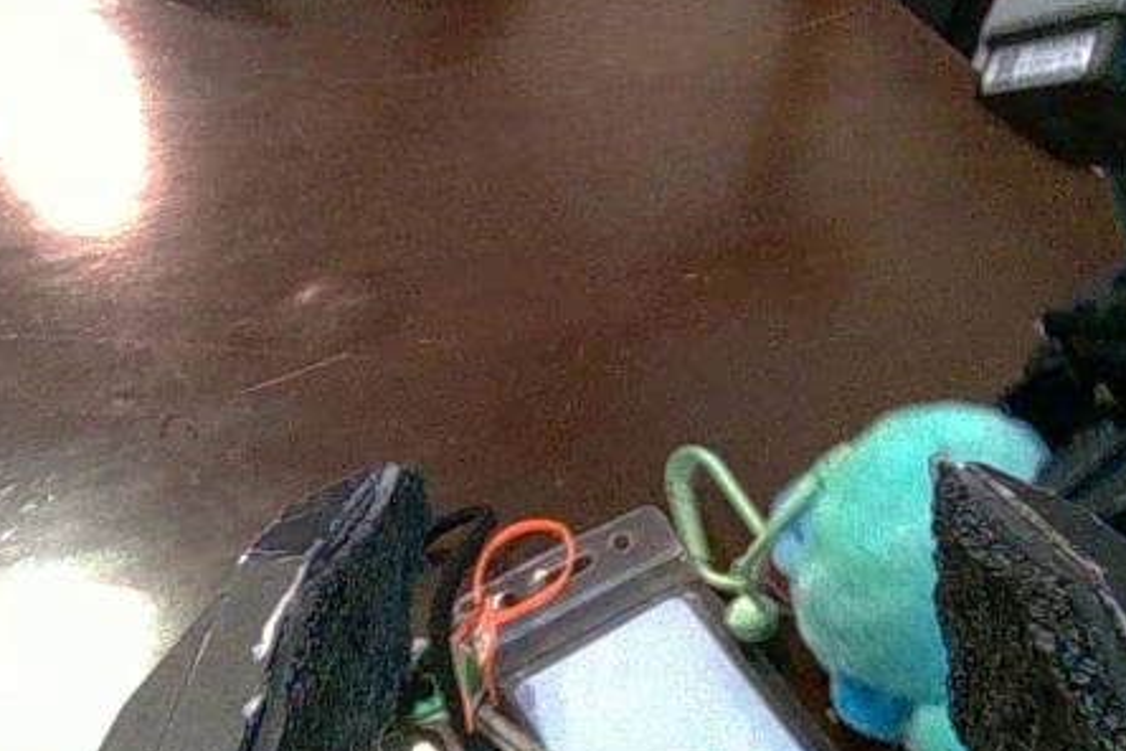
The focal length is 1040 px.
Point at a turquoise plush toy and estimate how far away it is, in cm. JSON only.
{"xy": [853, 556], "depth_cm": 22.6}
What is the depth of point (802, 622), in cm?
24.1
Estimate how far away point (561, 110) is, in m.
0.413
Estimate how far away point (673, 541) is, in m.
0.266
